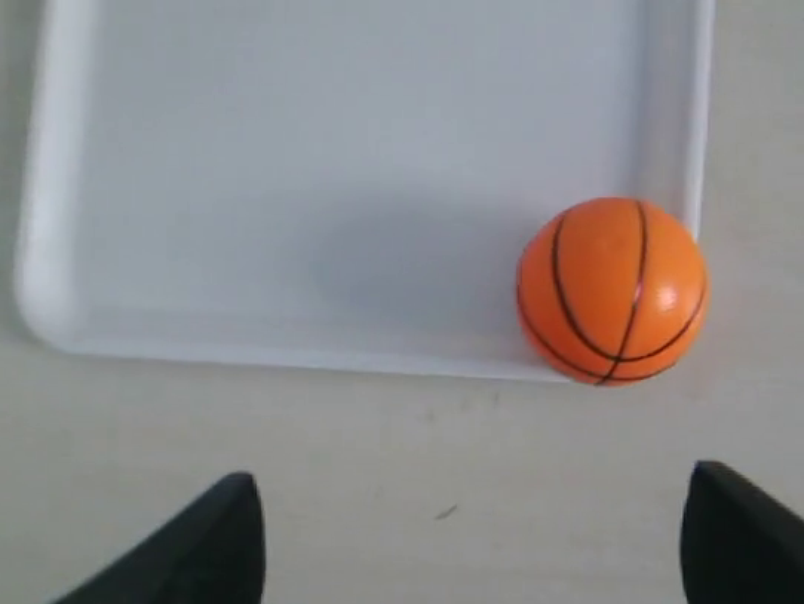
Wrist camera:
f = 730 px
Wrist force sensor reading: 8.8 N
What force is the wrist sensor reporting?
8.8 N
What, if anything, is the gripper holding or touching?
The gripper isn't holding or touching anything.
Checking: how far is the orange ball at x=610, y=293 from my camera right now?
around 20.8 cm
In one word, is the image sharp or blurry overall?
Blurry
How wide must the gripper open to fit around the orange ball at x=610, y=293?
around 5.6 cm
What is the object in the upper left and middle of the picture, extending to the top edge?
It is a white tray with raised edges.
